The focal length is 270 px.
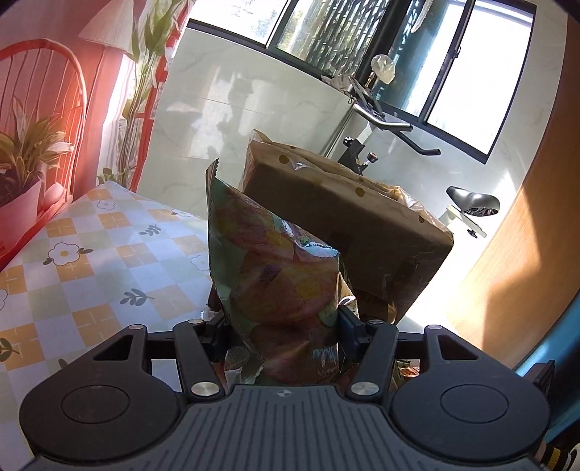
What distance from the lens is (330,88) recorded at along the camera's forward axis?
55.39 inches

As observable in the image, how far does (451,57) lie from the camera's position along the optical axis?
1.12 metres

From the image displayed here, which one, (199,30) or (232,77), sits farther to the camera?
(232,77)

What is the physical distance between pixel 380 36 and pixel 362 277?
193.7 centimetres

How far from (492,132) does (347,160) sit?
0.83 metres

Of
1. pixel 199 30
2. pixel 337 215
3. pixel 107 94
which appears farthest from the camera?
pixel 199 30

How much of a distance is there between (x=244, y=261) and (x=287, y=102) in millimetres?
1445

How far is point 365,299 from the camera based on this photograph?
35.6 centimetres

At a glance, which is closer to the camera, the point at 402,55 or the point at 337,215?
the point at 337,215

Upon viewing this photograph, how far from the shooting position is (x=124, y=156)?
29.15 inches

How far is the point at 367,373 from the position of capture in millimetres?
66

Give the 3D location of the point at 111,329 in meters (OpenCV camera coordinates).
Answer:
(-0.205, 0.100, 0.262)

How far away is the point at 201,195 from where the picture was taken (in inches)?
55.25

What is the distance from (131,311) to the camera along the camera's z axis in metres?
0.30

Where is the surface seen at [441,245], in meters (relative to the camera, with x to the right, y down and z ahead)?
(0.210, 0.000, 0.322)

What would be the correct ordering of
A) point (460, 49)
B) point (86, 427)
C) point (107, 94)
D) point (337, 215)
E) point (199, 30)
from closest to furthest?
point (86, 427) < point (337, 215) < point (107, 94) < point (199, 30) < point (460, 49)

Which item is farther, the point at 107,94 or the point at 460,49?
the point at 460,49

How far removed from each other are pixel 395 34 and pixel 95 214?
2130 mm

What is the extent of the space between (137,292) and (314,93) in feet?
4.77

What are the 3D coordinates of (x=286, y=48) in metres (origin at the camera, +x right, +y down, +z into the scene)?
(0.012, -1.132, 1.262)

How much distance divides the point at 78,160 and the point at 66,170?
0.05 meters

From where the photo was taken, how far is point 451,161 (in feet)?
3.70

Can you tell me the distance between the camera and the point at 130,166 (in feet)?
2.64
